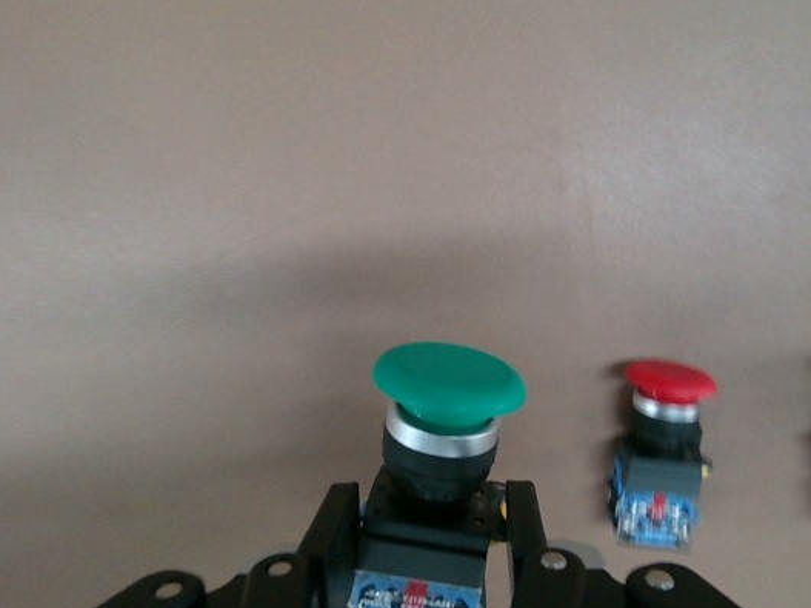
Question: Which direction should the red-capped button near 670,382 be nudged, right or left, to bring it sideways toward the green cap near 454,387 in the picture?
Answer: left

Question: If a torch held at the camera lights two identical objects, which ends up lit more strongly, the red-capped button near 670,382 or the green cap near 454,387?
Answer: the green cap

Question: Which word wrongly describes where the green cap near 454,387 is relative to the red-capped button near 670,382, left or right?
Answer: right

